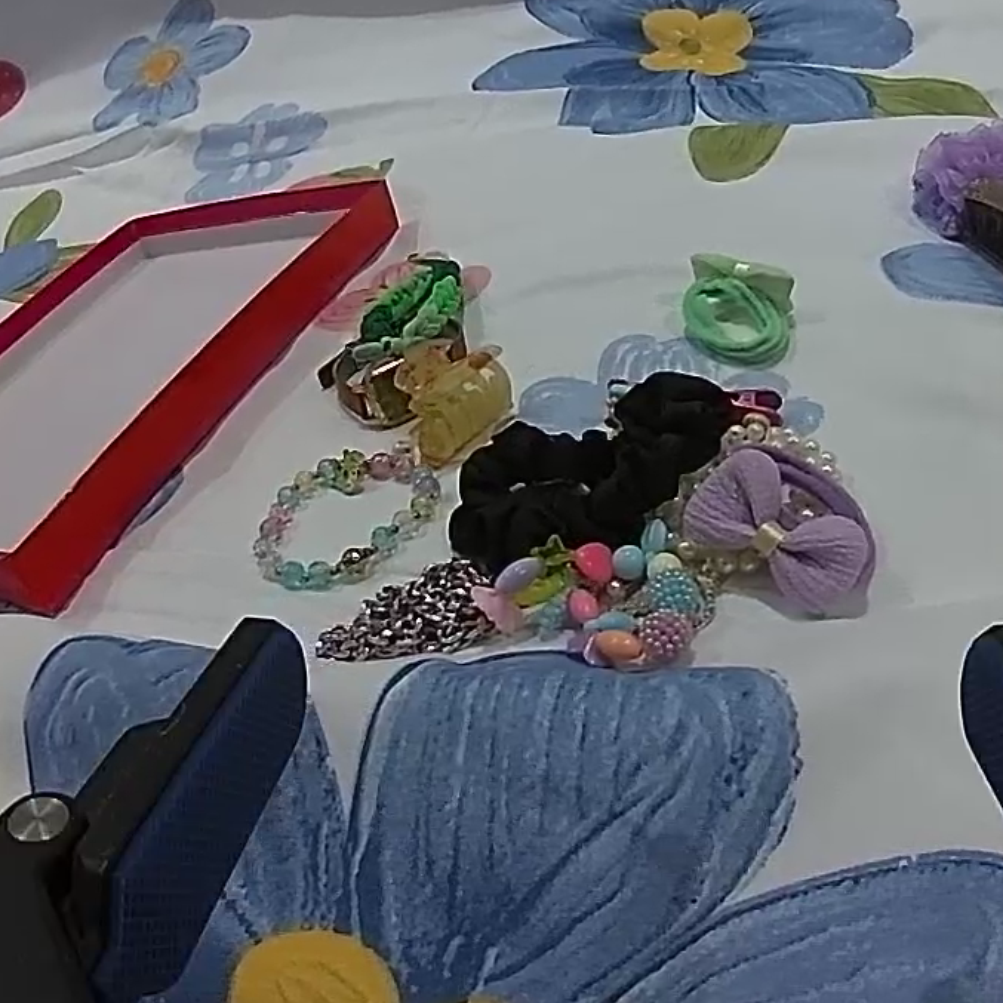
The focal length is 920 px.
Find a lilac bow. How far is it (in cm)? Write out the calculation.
Position in the image: (817, 554)
Edges: (706, 474), (865, 578)
Span in pixels = sqrt((865 - 706)**2 + (578 - 474)**2) = 190 px
Real span ~ 5.1 cm
Depth = focal length * real span / span in pixels = 920 * 5.1 / 190 = 24.7 cm
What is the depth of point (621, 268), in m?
0.39
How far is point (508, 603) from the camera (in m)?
0.24
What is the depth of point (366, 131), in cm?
56.4
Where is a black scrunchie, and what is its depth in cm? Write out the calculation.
Position in the image: (529, 488)
Edges: (449, 524), (724, 430)
Span in pixels = sqrt((724 - 449)**2 + (524 - 430)**2) = 291 px
Real span ~ 8.7 cm
Depth = focal length * real span / span in pixels = 920 * 8.7 / 291 = 27.5 cm
